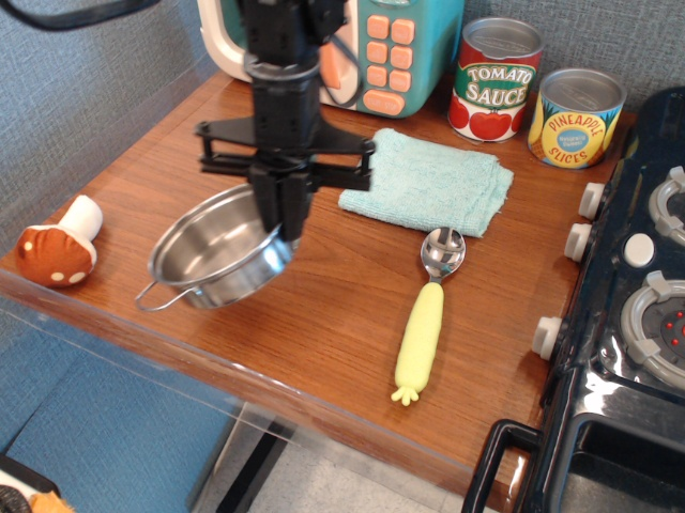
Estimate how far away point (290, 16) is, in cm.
30.4
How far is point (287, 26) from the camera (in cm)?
30.8
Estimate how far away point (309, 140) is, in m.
0.360
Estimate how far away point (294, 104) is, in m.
0.337
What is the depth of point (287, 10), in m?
0.303
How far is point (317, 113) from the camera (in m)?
0.379
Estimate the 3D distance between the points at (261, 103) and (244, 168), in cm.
5.0
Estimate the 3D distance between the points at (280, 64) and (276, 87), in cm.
1.3
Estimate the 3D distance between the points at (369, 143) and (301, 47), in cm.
6.7
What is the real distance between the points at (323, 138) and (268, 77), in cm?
5.4
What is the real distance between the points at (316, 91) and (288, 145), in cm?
3.7
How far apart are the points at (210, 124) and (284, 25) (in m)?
0.084
